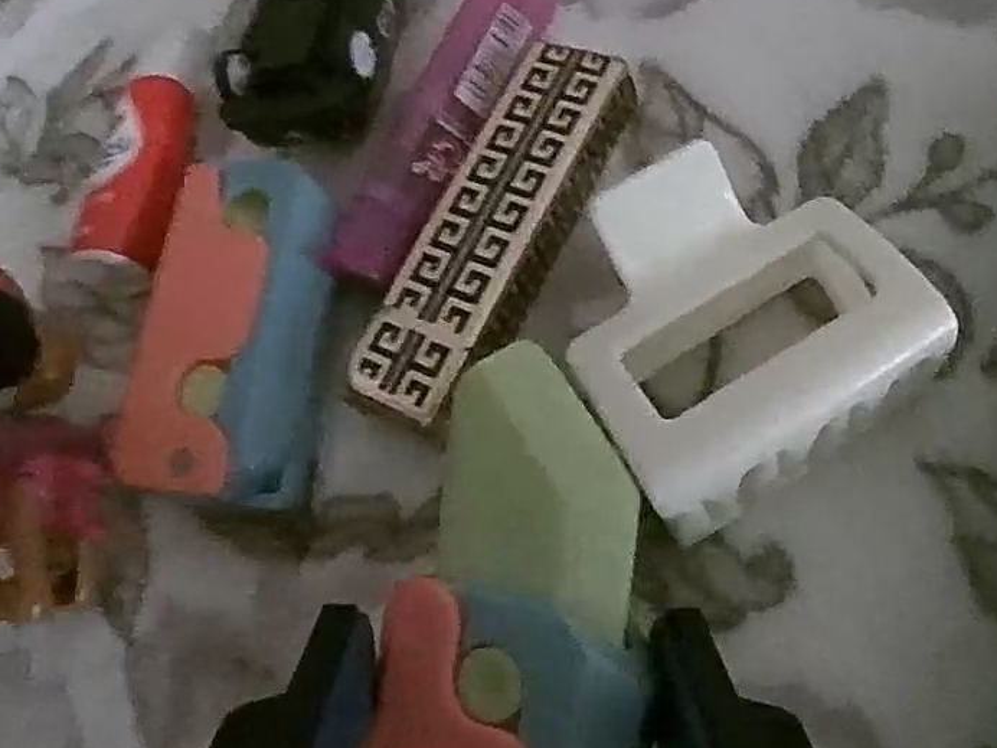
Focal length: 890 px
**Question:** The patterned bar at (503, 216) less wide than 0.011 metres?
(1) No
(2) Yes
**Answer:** 1

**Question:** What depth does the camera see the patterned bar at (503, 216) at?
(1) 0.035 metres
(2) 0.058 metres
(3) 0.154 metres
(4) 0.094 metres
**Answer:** 3

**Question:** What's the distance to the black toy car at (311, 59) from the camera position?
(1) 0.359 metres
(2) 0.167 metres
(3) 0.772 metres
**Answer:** 2

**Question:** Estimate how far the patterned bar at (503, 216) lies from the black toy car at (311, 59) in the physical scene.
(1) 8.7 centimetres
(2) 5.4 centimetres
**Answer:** 2

